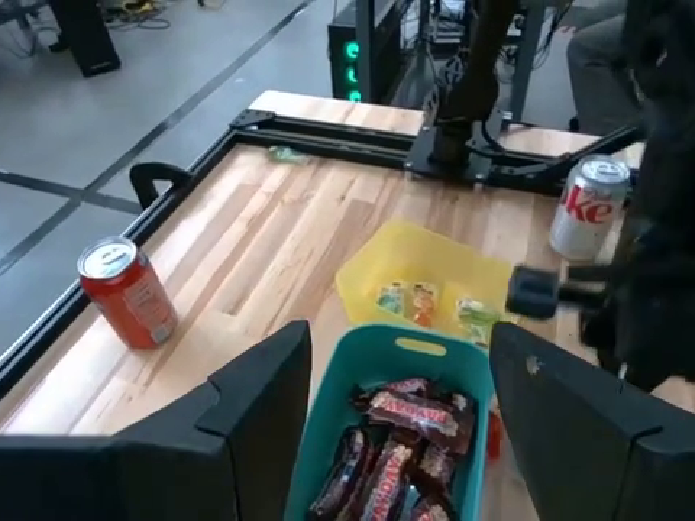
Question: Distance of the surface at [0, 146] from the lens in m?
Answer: 2.55m

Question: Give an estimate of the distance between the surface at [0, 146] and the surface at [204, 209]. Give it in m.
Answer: 2.53m

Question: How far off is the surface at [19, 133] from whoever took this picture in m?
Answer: 2.64m

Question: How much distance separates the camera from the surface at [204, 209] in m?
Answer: 0.70m

